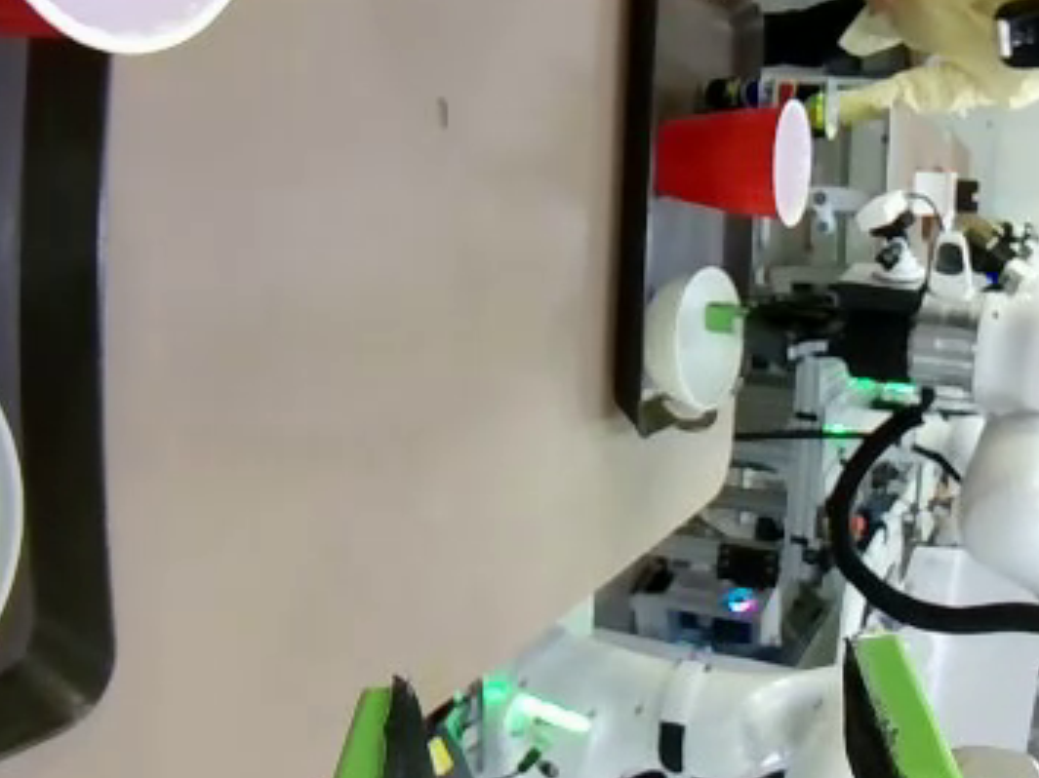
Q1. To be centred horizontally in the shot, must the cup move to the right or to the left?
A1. left

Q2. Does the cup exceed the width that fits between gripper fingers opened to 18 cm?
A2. no

